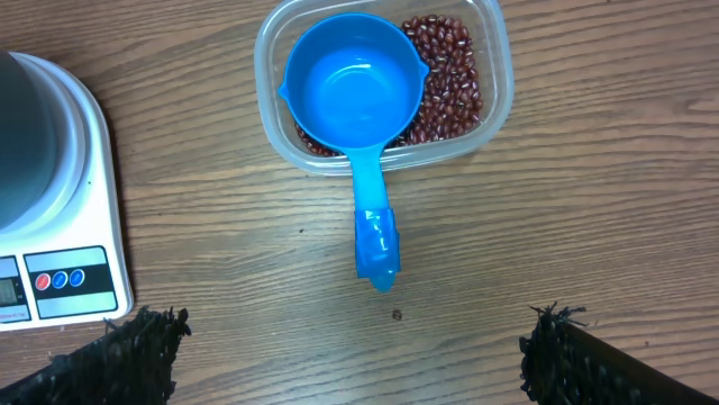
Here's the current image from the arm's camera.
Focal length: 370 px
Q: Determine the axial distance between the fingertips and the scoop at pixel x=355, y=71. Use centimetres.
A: 21.1 centimetres.
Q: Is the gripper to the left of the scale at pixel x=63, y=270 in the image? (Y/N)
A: N.
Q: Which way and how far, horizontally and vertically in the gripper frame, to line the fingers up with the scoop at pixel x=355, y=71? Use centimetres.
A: Left 0.2 centimetres; up 4.6 centimetres.
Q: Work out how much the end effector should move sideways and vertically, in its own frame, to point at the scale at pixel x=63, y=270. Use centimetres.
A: Left 23.7 centimetres; down 10.1 centimetres.
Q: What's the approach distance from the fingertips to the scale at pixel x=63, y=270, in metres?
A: 0.167 metres.
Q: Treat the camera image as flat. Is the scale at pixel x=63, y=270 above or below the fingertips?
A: Above.
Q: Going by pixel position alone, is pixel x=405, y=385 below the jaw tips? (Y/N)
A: Y.
